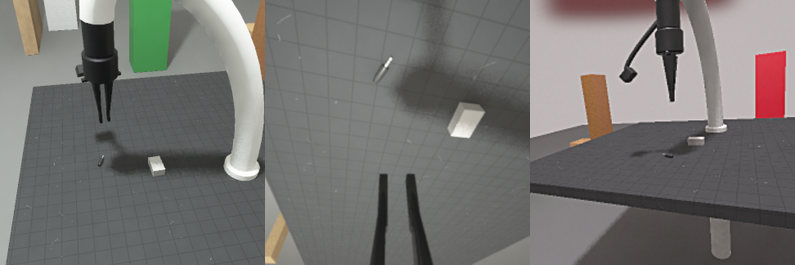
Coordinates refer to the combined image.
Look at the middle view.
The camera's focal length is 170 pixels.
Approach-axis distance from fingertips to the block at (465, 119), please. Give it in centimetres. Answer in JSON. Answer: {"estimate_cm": 13.4}
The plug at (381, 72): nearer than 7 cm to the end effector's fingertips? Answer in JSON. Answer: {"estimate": false}
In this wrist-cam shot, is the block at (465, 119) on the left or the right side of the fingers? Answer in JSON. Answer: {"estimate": "right"}
